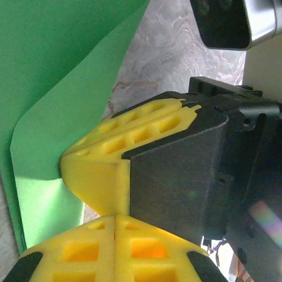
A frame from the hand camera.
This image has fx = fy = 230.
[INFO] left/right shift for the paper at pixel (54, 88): 2.6 cm left.
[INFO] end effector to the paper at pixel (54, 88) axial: 3.2 cm.
